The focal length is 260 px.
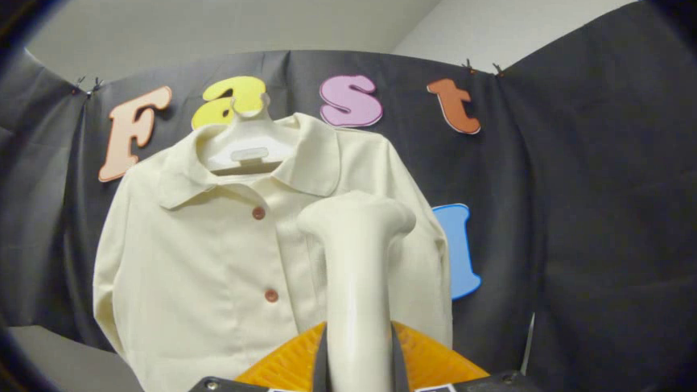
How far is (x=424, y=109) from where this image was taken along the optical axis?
0.838m

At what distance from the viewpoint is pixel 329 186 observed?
0.309 metres

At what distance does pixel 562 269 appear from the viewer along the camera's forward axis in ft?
2.066

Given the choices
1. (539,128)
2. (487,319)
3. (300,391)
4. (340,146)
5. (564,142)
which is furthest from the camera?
(539,128)

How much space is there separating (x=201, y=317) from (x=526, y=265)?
85.4 cm

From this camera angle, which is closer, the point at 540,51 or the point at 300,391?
the point at 300,391

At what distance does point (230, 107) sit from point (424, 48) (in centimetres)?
169.6

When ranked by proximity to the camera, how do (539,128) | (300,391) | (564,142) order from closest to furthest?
(300,391), (564,142), (539,128)

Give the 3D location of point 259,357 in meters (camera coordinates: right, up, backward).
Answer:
(-0.095, -0.185, -0.210)

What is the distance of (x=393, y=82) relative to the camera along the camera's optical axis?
0.861 m

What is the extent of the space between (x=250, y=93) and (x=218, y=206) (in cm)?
60.4

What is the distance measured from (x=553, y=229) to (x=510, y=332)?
0.427 m

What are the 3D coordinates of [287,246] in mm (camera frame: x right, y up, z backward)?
(-65, -60, -271)

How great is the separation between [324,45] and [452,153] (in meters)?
1.829

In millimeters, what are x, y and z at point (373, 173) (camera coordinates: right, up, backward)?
(32, 33, -335)

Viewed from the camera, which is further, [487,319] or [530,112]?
[530,112]

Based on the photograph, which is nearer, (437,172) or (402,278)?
(402,278)

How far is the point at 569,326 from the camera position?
539 mm

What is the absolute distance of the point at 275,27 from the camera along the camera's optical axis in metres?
1.587

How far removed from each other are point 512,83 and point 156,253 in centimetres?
132.7

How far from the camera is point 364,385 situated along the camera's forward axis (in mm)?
83

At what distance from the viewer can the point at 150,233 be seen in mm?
238

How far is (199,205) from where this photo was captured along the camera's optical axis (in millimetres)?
263
